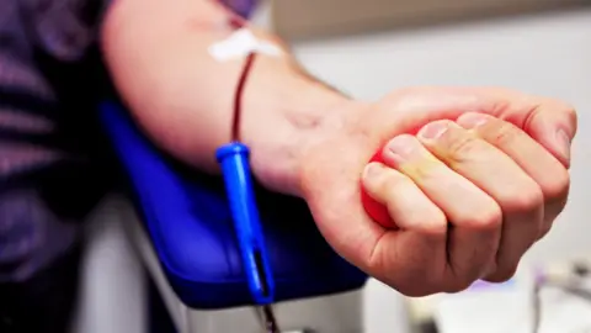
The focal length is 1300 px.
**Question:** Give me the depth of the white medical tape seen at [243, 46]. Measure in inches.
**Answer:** 25.0 in

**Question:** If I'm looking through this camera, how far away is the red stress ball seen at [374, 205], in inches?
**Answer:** 19.4 in

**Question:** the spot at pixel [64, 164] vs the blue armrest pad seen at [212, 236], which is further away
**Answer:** The spot at pixel [64, 164]

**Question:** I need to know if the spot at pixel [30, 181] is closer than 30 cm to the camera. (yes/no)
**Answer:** No

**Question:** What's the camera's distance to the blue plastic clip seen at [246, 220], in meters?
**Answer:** 0.543 m

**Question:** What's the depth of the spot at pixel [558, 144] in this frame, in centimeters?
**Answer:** 48.7 cm

